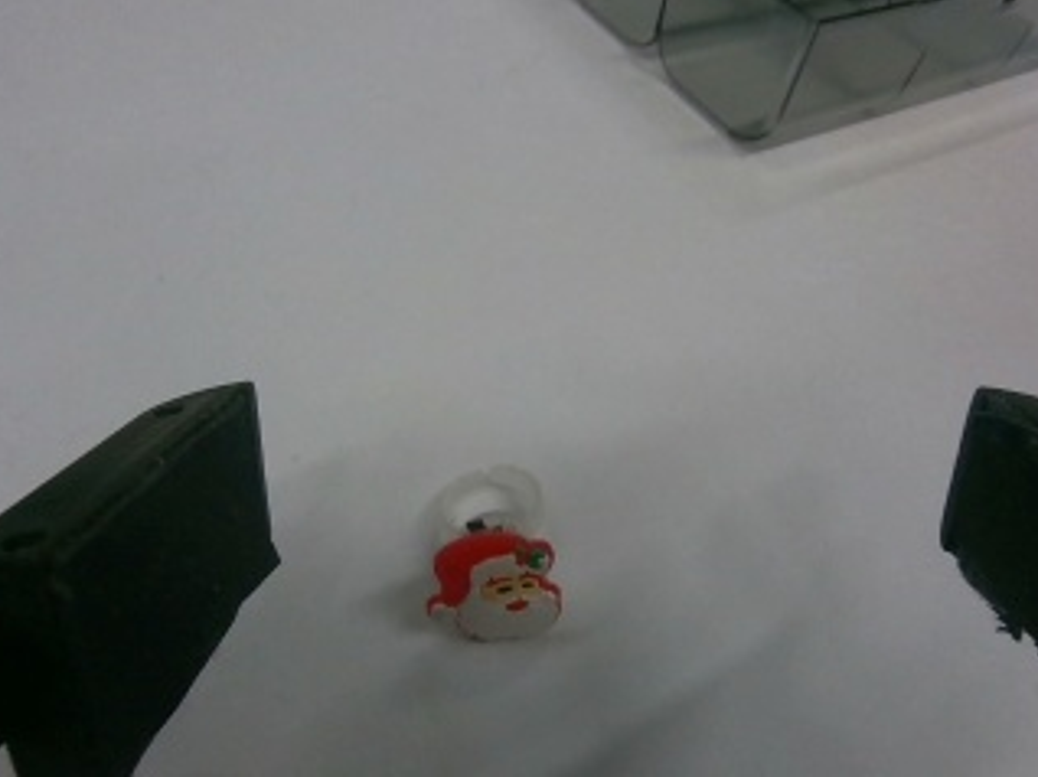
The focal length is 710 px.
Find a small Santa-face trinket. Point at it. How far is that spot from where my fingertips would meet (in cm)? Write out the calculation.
Where the fingertips would meet: pixel (599, 432), depth ≈ 11.4 cm
Small Santa-face trinket: pixel (497, 602), depth ≈ 12.1 cm
Forward = object depth - fingertip depth = 12.1 - 11.4 = 0.7 cm
Right of the fingertips ≈ -1.7 cm
Down from the fingertips ≈ 3.0 cm
Total distance = √(forward² + right² + down²) = √(0.7² + (-1.7)² + 3.0²) = 3.5 cm
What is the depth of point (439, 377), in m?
0.164
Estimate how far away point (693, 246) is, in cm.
20.1
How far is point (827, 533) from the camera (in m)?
0.152
